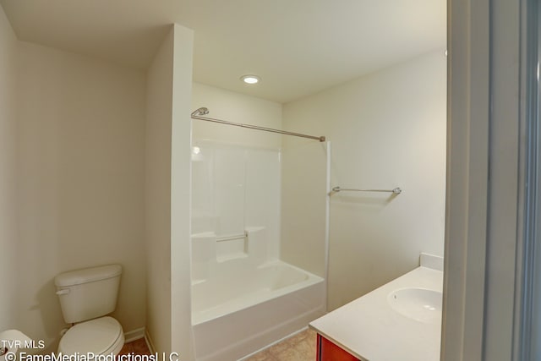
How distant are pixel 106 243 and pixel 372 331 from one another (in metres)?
2.14

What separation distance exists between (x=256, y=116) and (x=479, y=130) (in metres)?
2.69

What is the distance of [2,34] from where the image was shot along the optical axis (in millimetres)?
1420

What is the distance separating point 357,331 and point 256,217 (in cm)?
203

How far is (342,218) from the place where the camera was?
2.43 metres

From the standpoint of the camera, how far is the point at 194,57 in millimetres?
1996

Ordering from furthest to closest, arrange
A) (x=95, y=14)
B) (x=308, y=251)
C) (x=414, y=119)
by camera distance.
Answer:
(x=308, y=251) → (x=414, y=119) → (x=95, y=14)

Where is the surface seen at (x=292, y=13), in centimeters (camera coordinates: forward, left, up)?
(144, -13, 97)

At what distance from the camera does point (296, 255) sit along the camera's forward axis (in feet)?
9.45

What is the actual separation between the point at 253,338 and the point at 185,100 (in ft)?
6.23

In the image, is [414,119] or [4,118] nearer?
[4,118]

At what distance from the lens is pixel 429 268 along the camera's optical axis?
5.86 feet

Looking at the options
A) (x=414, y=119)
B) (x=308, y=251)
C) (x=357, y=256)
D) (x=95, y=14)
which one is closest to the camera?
(x=95, y=14)

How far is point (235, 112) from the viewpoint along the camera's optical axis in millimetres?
2793

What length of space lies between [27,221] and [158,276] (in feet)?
3.43

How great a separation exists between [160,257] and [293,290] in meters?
1.21

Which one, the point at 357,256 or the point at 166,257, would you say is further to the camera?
the point at 357,256

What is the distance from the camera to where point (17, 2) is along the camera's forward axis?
1.38 metres

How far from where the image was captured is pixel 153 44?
1.82 meters

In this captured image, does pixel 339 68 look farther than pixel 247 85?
No

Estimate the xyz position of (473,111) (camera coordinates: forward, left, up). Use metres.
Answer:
(0.42, -0.34, 0.12)

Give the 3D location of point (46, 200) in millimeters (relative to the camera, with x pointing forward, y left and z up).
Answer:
(1896, 1715, -156)

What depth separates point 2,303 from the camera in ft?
4.80
